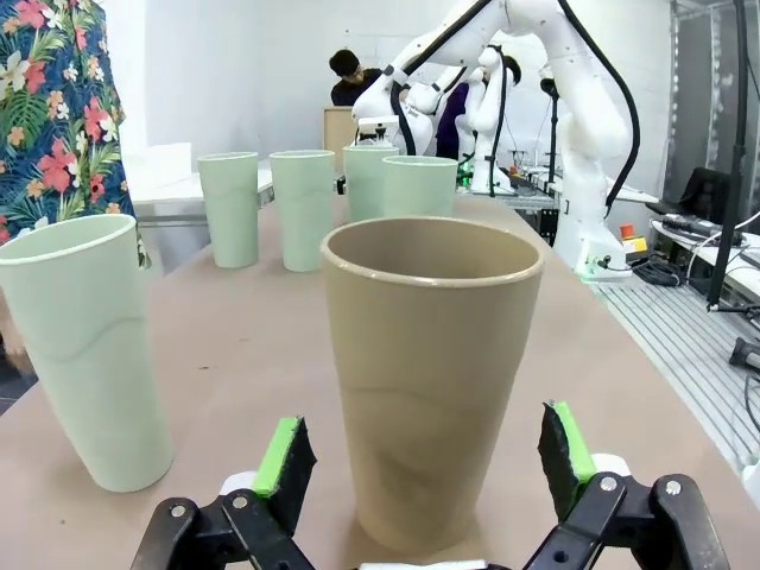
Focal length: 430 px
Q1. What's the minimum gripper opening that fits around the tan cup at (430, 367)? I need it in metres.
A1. I'd say 0.071m.

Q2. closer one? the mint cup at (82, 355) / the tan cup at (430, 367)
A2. Pretty sure it's the tan cup.

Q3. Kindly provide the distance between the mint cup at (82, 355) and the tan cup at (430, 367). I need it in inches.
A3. It's about 6.6in.

